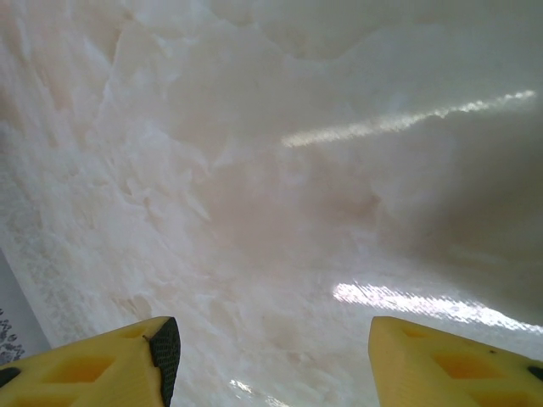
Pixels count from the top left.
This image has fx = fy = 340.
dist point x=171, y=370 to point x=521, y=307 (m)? 0.094 metres
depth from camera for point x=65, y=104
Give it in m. 0.213 metres
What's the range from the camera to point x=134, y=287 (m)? 0.255 metres
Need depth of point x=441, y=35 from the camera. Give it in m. 0.076 metres
